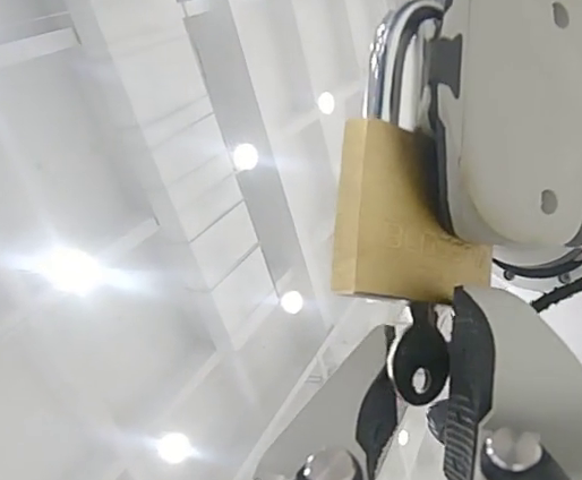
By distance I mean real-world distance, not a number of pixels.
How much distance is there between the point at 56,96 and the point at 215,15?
1.762m

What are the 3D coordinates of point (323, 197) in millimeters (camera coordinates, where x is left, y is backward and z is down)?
(-405, -6196, -483)

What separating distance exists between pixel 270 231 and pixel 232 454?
218.6 cm

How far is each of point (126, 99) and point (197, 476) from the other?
300.7 cm

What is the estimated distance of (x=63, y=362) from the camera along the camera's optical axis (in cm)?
375.4

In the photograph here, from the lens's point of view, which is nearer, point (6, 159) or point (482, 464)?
point (482, 464)

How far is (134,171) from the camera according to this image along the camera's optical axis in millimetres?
4314

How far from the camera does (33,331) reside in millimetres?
3616

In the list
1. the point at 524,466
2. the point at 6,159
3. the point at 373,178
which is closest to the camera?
the point at 524,466

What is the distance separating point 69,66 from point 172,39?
83.9 cm

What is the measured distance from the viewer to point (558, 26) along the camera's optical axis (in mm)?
129

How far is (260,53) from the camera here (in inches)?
216.06

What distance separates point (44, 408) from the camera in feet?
12.084

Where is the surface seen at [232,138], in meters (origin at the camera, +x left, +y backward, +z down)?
(0.482, -5.245, -0.916)

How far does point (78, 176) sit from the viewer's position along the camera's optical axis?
402.7 centimetres

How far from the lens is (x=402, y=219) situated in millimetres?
129

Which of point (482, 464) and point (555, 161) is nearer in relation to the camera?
point (482, 464)

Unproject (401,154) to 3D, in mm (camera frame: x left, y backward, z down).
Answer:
(-27, -131, -21)

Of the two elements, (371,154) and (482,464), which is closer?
(482,464)

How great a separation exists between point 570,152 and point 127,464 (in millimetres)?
4447

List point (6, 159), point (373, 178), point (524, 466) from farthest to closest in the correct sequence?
point (6, 159)
point (373, 178)
point (524, 466)

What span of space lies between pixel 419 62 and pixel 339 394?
8.5 centimetres

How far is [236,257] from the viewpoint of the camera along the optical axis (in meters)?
4.978
